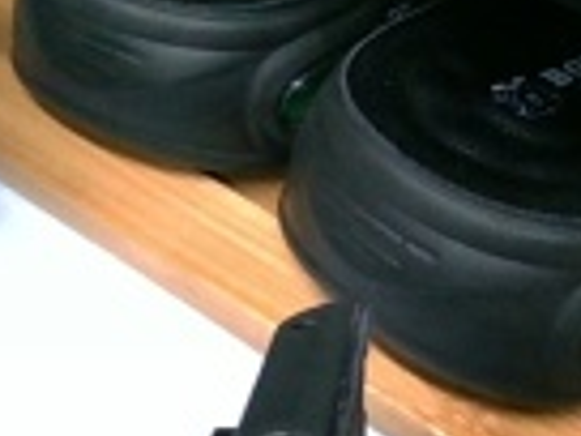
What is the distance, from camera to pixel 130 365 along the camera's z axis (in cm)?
15.6

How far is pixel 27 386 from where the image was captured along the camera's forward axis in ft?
0.506

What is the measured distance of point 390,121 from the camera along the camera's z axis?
13.8cm

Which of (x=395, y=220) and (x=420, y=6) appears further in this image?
(x=420, y=6)

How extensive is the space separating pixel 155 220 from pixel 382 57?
4.9 centimetres

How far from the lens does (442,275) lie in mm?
126

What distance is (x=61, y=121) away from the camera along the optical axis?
0.182 meters

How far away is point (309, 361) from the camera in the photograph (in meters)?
0.081

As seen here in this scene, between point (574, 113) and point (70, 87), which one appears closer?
point (574, 113)

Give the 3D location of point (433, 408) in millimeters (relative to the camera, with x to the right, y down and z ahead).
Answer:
(22, 29, 136)

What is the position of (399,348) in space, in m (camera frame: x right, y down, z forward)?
(0.016, 0.019, 0.136)

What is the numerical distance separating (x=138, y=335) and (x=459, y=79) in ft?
0.224

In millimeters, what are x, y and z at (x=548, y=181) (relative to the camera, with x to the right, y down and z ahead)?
(36, -5, 128)

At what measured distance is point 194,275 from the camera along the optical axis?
0.517ft

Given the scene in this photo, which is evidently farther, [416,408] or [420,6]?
[420,6]

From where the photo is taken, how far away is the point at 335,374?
3.08 inches

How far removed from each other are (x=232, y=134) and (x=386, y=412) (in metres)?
0.057

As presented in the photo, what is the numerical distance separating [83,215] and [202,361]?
0.036 meters

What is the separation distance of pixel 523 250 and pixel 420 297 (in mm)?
16

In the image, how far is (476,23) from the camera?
0.513 feet
